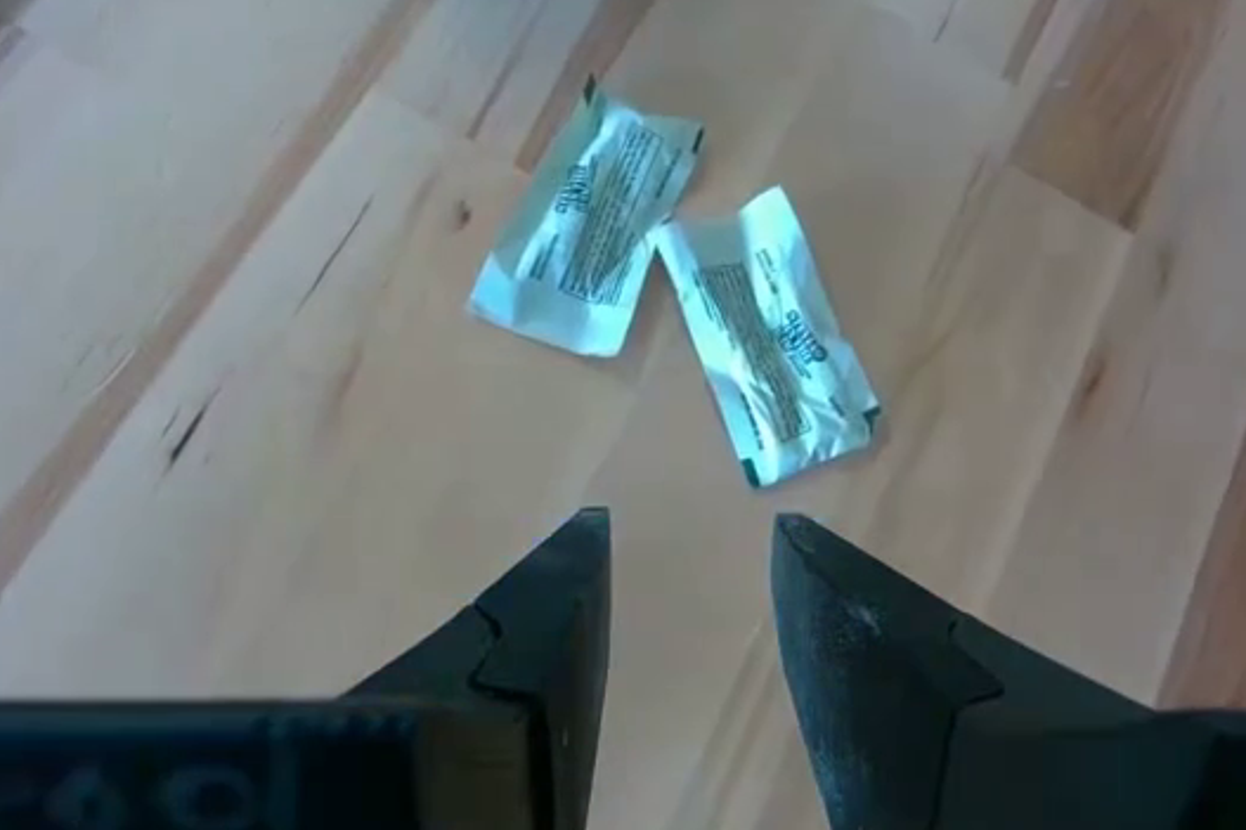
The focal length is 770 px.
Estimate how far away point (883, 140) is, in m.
0.192
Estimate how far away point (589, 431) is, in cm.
16.7
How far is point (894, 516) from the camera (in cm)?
17.3
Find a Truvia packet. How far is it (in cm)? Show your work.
Pixel: (570, 256)
Edge pixels: (526, 194), (649, 244)
Size in the image = √((649 − 526)² + (244 − 194)²) = 133 px
Real size ≈ 3.0 cm
Distance = focal length × real size / size in the image = 770 × 3.0 / 133 = 17.4 cm
